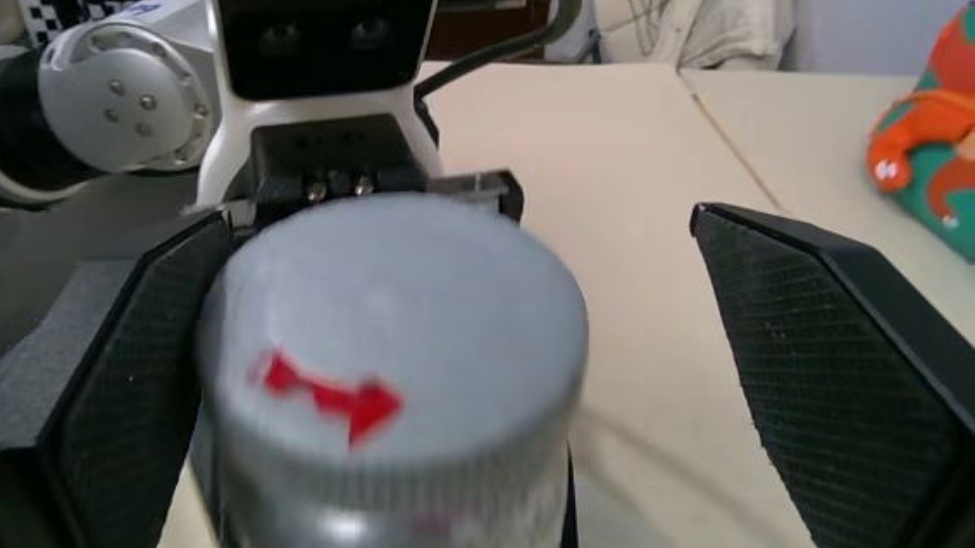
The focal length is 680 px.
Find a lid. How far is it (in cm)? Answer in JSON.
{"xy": [395, 342], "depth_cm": 7.5}
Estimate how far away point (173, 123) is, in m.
0.229
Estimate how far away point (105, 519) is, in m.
0.062
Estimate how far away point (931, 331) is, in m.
0.063
